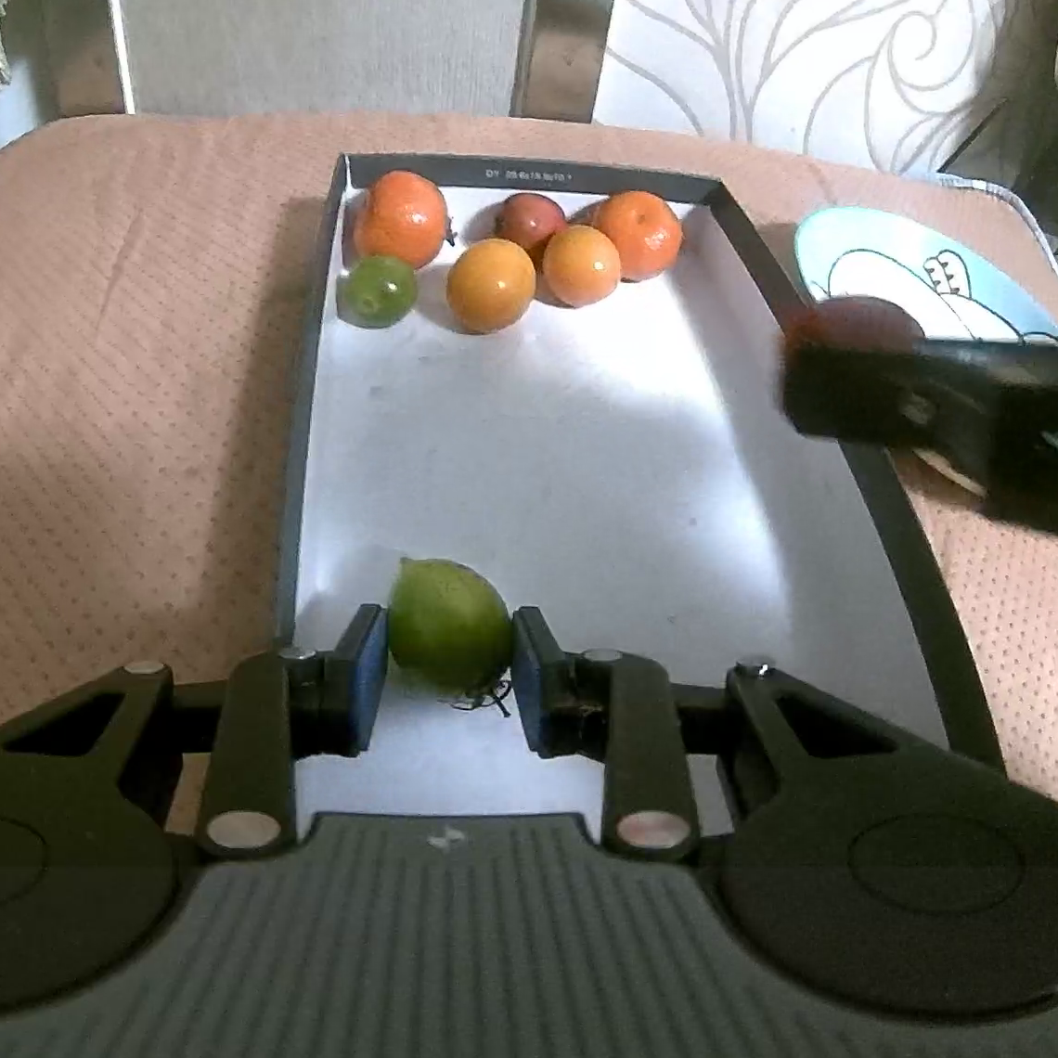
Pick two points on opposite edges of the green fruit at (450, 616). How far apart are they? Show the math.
True span ~ 2.9 cm
Edges: (448, 693), (452, 562)
Span in pixels = sqrt((452 - 448)**2 + (693 - 562)**2) = 131 px
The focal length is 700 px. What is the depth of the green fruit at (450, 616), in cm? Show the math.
Distance from the camera = focal length * true span / span in pixels = 700 * 2.9 / 131 = 15.5 cm
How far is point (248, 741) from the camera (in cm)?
7.7
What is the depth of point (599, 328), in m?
0.269
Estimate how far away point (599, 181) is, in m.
0.285
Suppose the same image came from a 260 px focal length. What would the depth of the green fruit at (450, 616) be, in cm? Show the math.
Distance from the camera = focal length * true span / span in pixels = 260 * 2.9 / 131 = 5.8 cm
